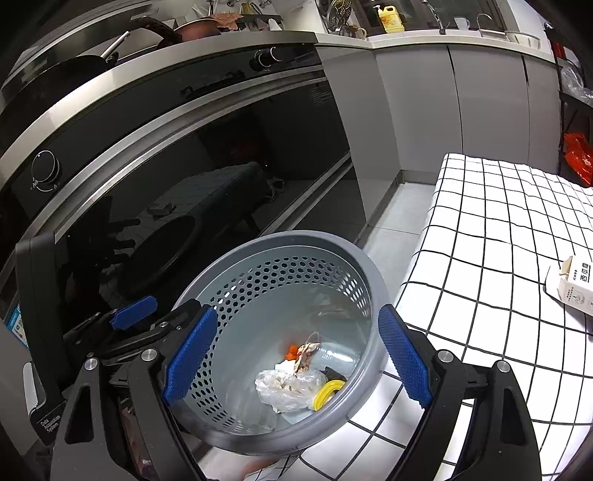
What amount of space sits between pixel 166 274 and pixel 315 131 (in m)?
0.47

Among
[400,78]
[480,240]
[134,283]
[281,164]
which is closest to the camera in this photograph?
[480,240]

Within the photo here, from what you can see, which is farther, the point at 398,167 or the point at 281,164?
the point at 398,167

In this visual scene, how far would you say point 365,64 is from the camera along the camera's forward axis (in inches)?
25.51

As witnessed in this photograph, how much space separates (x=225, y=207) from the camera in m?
0.39

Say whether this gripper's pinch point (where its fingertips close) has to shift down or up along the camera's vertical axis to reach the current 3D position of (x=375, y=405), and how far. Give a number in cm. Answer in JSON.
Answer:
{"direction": "down", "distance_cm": 7.7}

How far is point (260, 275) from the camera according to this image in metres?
0.34

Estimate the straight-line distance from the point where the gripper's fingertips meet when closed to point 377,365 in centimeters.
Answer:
7.3

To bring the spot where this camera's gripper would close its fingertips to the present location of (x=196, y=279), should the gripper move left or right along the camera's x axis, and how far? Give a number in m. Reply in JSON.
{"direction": "left", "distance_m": 0.143}

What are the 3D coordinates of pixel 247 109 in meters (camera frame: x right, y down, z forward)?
(-0.095, -0.272, 0.364)

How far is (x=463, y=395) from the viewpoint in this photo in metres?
0.05

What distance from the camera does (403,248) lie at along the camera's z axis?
80.6 cm

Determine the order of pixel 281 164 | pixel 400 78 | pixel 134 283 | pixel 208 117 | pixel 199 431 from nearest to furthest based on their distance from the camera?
pixel 199 431
pixel 134 283
pixel 208 117
pixel 281 164
pixel 400 78

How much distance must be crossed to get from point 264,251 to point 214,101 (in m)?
0.28

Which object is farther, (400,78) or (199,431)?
(400,78)

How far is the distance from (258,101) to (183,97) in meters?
0.16

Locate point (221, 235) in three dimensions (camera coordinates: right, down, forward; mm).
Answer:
(-137, -31, 394)

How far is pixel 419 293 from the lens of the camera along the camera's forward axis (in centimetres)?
19.2

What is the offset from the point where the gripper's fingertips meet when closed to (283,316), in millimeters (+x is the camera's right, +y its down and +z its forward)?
(-26, 72, 250)

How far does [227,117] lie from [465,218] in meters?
0.41

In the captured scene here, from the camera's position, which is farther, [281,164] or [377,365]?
[281,164]

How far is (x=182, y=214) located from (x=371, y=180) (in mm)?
712

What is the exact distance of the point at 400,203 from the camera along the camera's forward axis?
1004 millimetres

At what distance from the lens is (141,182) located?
26.3cm

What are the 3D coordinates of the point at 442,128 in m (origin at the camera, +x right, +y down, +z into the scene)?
(0.657, -0.568, 0.770)

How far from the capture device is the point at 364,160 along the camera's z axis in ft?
2.44

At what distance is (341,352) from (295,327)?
0.314 feet
